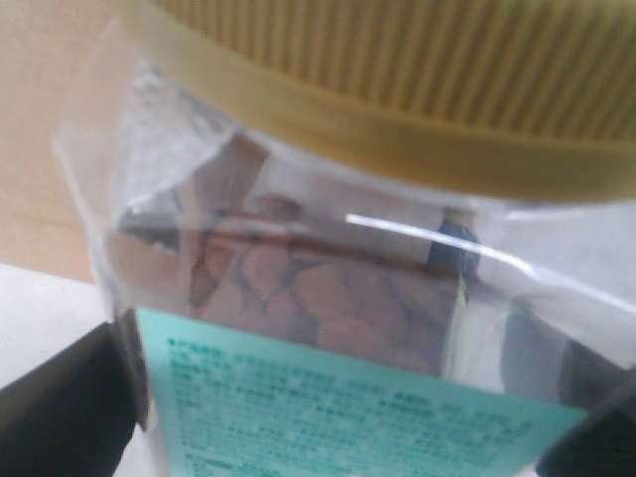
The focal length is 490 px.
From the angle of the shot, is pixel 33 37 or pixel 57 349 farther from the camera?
pixel 57 349

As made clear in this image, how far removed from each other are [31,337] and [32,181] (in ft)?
0.179

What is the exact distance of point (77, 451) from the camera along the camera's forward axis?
0.293ft

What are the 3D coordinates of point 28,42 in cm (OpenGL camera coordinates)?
(-7.1, 4.3, -12.2)

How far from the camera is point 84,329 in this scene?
177mm

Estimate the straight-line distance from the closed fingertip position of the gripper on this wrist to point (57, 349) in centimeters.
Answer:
10.5

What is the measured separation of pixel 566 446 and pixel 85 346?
0.307 ft

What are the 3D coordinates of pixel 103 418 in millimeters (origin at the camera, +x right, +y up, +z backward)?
(-43, -40, -99)

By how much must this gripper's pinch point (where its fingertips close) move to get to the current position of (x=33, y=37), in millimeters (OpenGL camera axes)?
(-71, 75, -1)

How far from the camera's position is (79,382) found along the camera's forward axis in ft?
0.294

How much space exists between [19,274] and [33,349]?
0.033 meters

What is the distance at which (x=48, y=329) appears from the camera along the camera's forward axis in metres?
0.175

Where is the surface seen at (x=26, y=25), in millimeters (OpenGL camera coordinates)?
(-69, 46, -118)

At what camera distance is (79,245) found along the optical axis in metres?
0.185

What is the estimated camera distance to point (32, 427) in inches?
2.97

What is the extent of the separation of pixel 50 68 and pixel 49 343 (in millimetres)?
96

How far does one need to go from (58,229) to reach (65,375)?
10.8 cm

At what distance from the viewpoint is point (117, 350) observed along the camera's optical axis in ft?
0.336

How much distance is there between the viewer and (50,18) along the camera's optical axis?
116 millimetres

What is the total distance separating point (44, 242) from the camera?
0.185 m

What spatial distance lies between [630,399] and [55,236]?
7.10 inches
